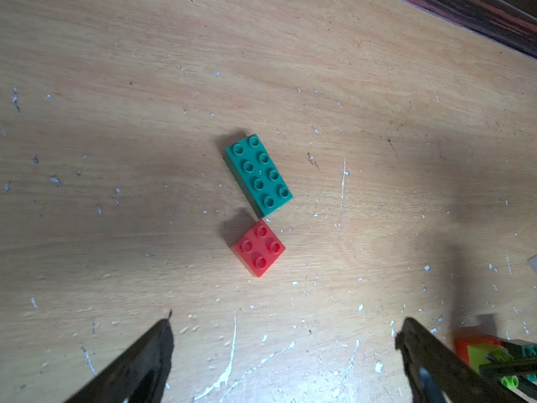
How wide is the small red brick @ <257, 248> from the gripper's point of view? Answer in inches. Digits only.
1.3
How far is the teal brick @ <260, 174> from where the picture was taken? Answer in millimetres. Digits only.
204
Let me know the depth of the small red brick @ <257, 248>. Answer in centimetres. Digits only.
19.0
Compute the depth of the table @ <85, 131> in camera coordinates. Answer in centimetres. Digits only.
17.8
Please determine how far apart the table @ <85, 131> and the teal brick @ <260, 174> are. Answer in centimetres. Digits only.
13.8
